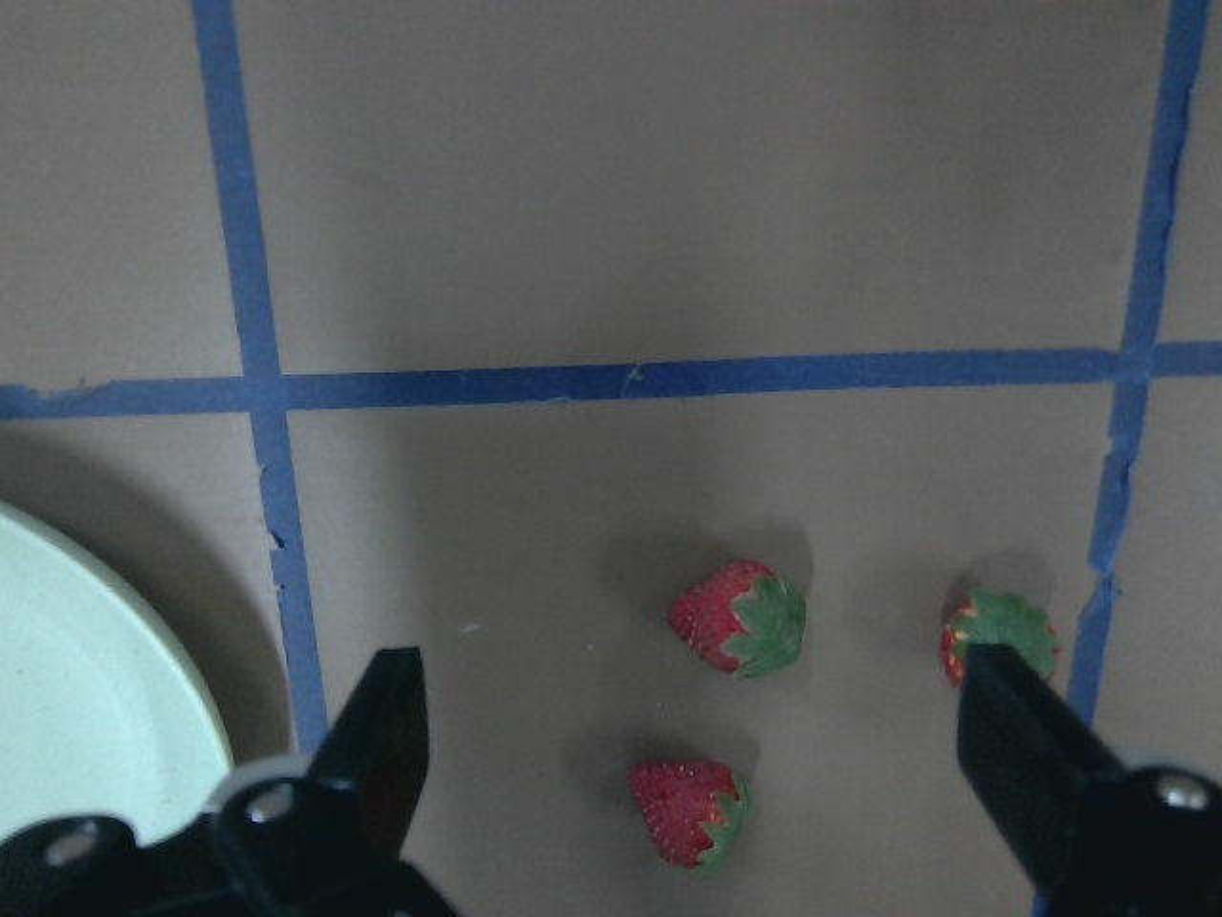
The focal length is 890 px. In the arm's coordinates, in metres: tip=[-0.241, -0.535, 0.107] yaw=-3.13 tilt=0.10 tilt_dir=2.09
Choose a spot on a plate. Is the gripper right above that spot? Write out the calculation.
Plate: at (111, 730)
Spot straight below the gripper: (657, 495)
Gap right in the picture ≈ -0.160 m
Gap up in the picture ≈ -0.064 m
Picture right, in the arm's axes = (cos(yaw), sin(yaw)) = (cos(-3.13), sin(-3.13)) = (-1.000, -0.012)
Picture up, in the arm's axes = (-sin(yaw), cos(yaw)) = (0.012, -1.000)
Move = gap right × picture right + gap up × picture up = -0.160 × (-1.000, -0.012) + (-0.064) × (0.012, -1.000) = (0.159, 0.066) m
Target = tip + move = (-0.241, -0.535) + (0.159, 0.066) = (-0.082, -0.469) m
Length of the move = √(0.159² + 0.066²) = 0.172 m
Lined up (within 0.02 m)? 0.172 ≥ 0.02, so no
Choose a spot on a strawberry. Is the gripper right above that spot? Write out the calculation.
Strawberry: at (694, 801)
Spot straight below the gripper: (657, 495)
Gap right in the picture ≈ 0.008 m
Gap up in the picture ≈ -0.086 m
Picture right, in the arm's axes = (cos(yaw), sin(yaw)) = (cos(-3.13), sin(-3.13)) = (-1.000, -0.012)
Picture up, in the arm's axes = (-sin(yaw), cos(yaw)) = (0.012, -1.000)
Move = gap right × picture right + gap up × picture up = 0.008 × (-1.000, -0.012) + (-0.086) × (0.012, -1.000) = (-0.009, 0.086) m
Target = tip + move = (-0.241, -0.535) + (-0.009, 0.086) = (-0.250, -0.449) m
Length of the move = √((-0.009)² + 0.086²) = 0.086 m
Lined up (within 0.02 m)? 0.086 ≥ 0.02, so no
